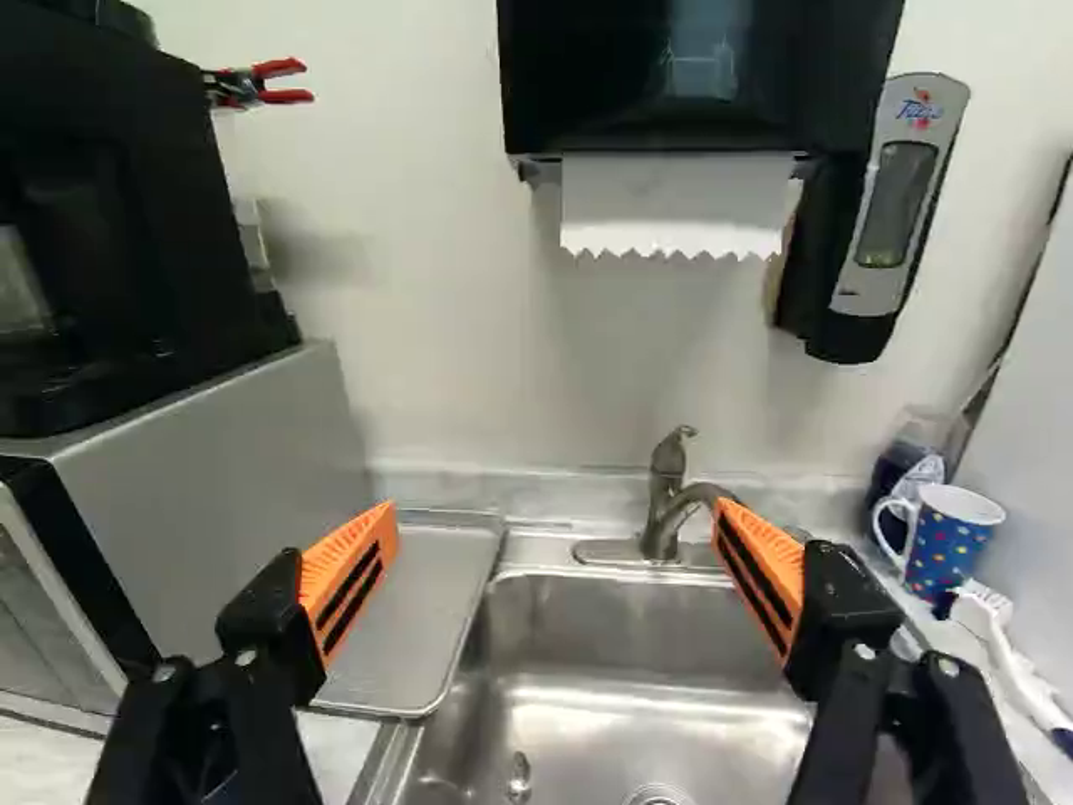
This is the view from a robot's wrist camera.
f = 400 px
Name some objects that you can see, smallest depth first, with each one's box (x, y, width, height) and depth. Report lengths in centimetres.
- black paper towel dispenser: [498, 0, 406, 166], 28.5 cm
- silver microwave: [0, 342, 372, 372], 29.9 cm
- white paper towel: [560, 154, 240, 104], 35.1 cm
- red clamp: [203, 57, 112, 52], 40.3 cm
- gray metal tray: [314, 512, 191, 206], 46.4 cm
- blue polka dot mug: [872, 483, 134, 119], 48.6 cm
- metal faucet: [573, 424, 165, 146], 52.6 cm
- stainless steel sink: [350, 567, 461, 238], 61.6 cm

